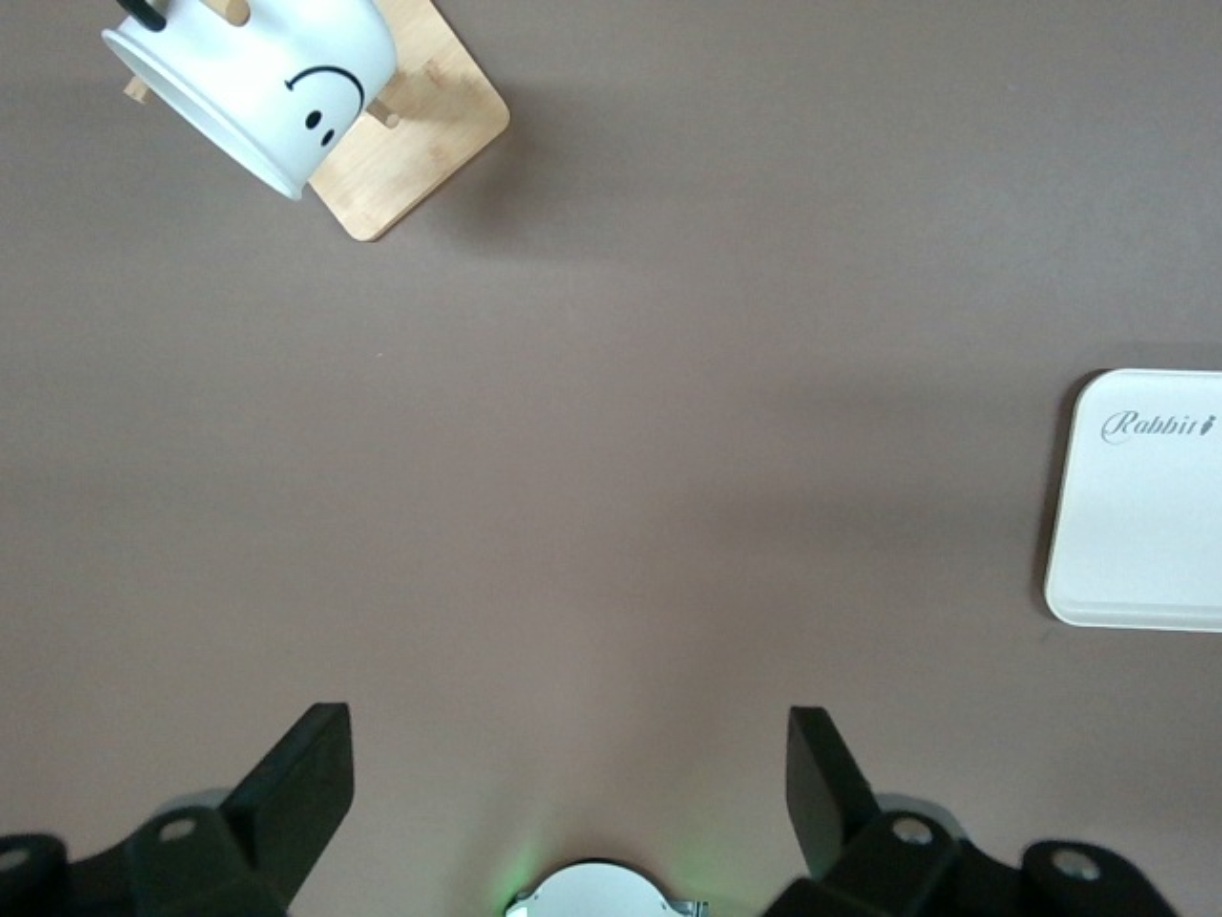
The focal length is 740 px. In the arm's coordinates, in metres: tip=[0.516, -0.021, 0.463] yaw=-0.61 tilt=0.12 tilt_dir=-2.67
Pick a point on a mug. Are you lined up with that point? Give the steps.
Mug: at (273, 86)
Going straight down, the gripper lands at: (637, 431)
Offset right in the image ≈ -0.142 m
Offset up in the image ≈ 0.191 m
Image right, in the arm's axes = (cos(yaw), sin(yaw)) = (cos(-0.61), sin(-0.61)) = (0.820, -0.573)
Image up, in the arm's axes = (-sin(yaw), cos(yaw)) = (0.573, 0.820)
Move = offset right × image right + offset up × image up = -0.142 × (0.820, -0.573) + 0.191 × (0.573, 0.820) = (-0.007, 0.238) m
Target = tip + move = (0.516, -0.021) + (-0.007, 0.238) = (0.509, 0.217) m
Distance to move = √((-0.007)² + 0.238²) = 0.238 m
Lined up (within 0.02 m)? 0.238 ≥ 0.02, so no
